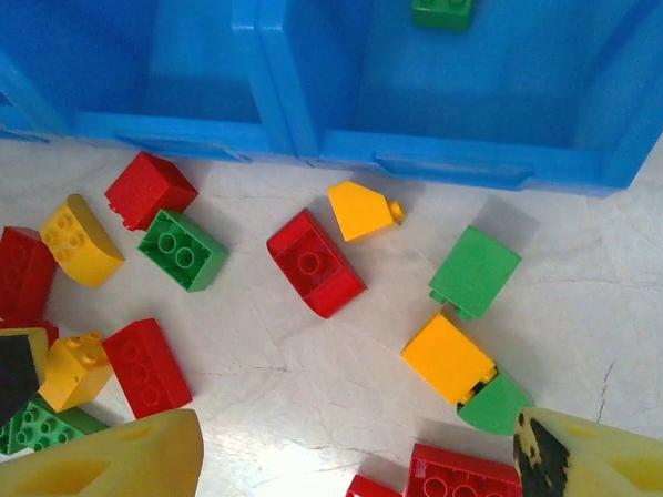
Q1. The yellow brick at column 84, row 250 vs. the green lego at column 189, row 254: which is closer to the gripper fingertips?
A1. green lego

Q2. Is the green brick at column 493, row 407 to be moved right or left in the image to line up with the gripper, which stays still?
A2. left

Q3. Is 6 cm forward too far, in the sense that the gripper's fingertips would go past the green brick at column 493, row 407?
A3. no

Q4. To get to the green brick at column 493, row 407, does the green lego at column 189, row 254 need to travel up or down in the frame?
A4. down

